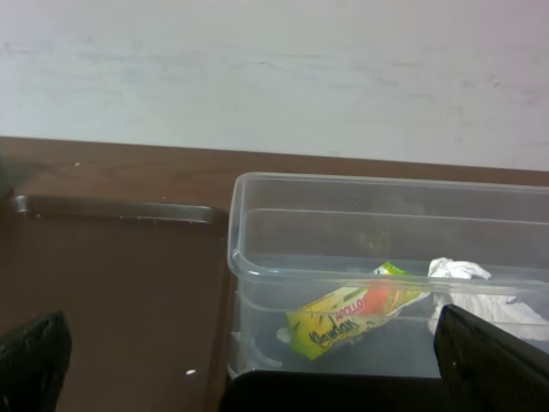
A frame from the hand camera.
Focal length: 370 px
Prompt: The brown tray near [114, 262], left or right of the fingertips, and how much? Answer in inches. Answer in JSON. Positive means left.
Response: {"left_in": 5.1}

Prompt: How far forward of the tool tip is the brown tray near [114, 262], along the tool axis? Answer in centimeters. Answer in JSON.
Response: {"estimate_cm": 23.6}

